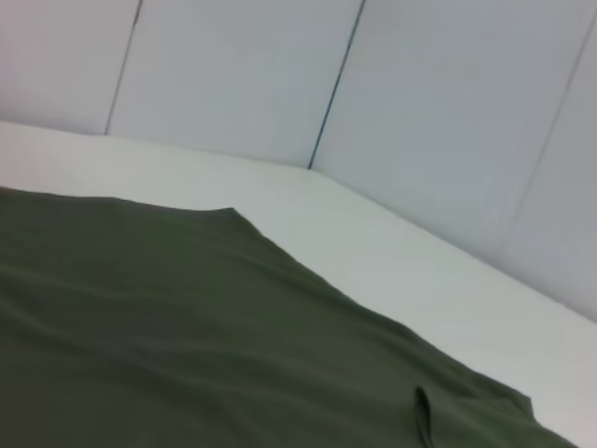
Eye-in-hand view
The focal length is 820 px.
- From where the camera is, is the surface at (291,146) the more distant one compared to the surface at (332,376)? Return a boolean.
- True
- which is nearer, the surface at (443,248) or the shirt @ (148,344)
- The shirt @ (148,344).
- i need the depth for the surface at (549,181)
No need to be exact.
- 1080 millimetres.
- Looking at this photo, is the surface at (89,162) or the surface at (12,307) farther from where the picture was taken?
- The surface at (89,162).
